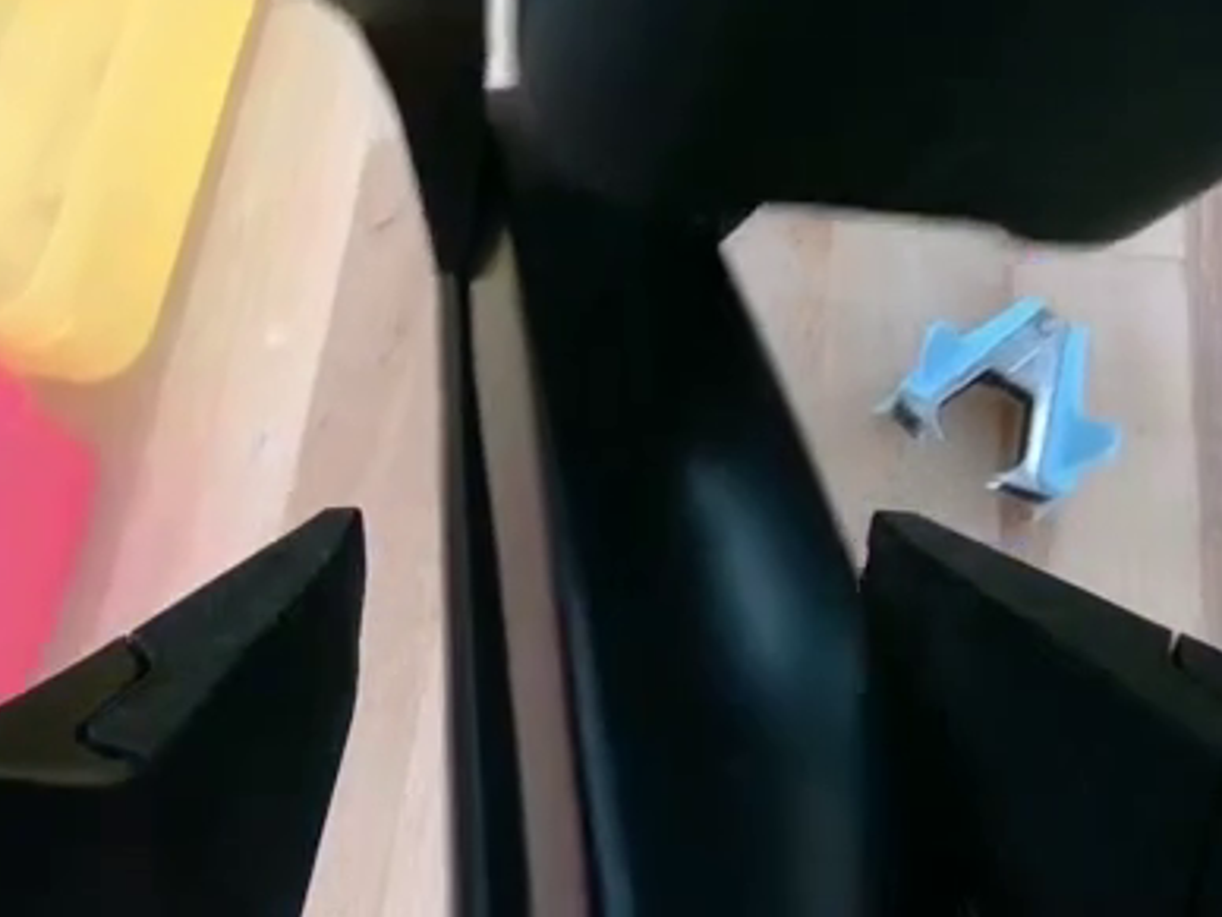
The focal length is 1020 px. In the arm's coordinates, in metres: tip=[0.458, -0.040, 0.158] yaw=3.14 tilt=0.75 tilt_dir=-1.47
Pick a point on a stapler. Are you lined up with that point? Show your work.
Stapler: pixel (678, 575)
Where the gripper would land if lowered straight down: (606, 542)
Error right in the picture: about 0.007 m
Error up in the picture: about -0.007 m
Picture right, in the arm's axes = (cos(yaw), sin(yaw)) = (cos(3.14), sin(3.14)) = (-1.000, 0.002)
Picture up, in the arm's axes = (-sin(yaw), cos(yaw)) = (-0.002, -1.000)
Move = error right * picture right + error up * picture up = 0.007 * (-1.000, 0.002) + (-0.007) * (-0.002, -1.000) = (-0.007, 0.007) m
Target = tip + move = (0.458, -0.040) + (-0.007, 0.007) = (0.451, -0.033) m
Distance to move = sqrt((-0.007)^2 + 0.007^2) = 0.010 m
Lined up (within 0.02 m)? 0.010 < 0.02, so yes
